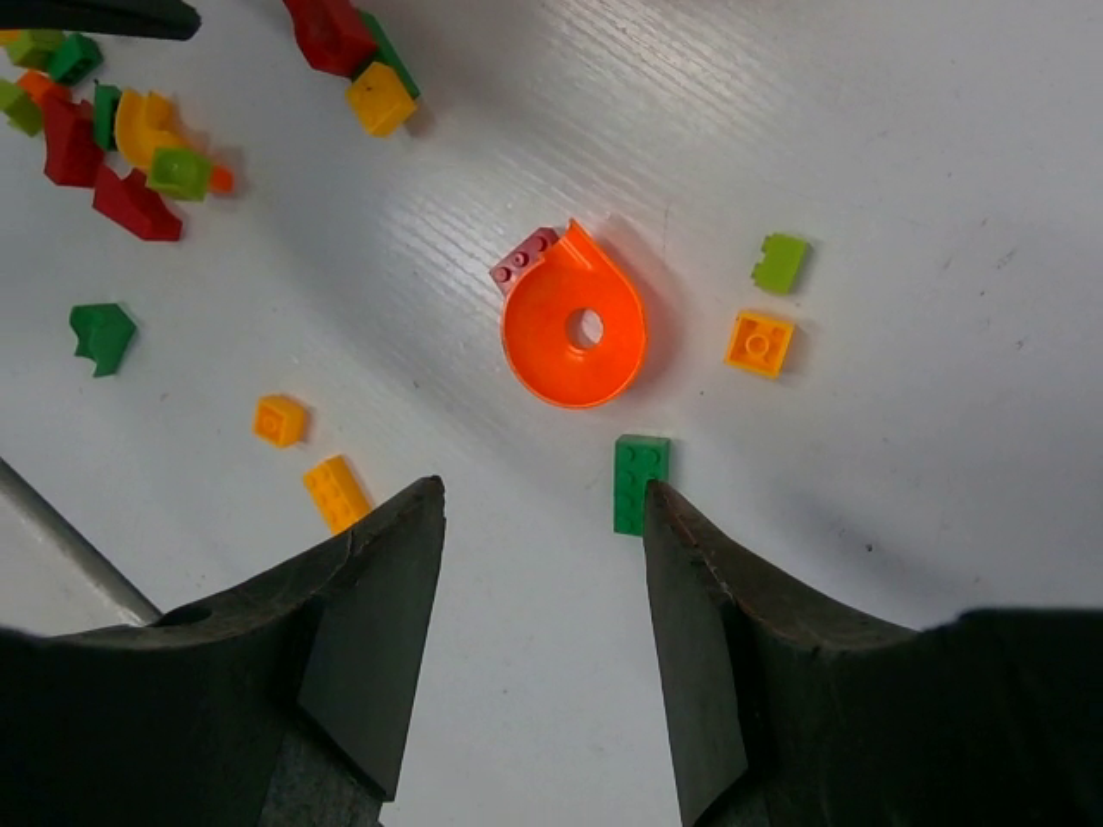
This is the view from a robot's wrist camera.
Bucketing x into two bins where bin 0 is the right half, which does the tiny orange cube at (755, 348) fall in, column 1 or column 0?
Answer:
column 0
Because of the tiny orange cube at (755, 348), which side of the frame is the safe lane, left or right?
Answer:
left
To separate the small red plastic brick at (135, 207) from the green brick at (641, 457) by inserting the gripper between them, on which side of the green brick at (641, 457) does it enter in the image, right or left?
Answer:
left
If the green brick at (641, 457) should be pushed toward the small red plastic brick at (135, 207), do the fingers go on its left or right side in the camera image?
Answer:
right
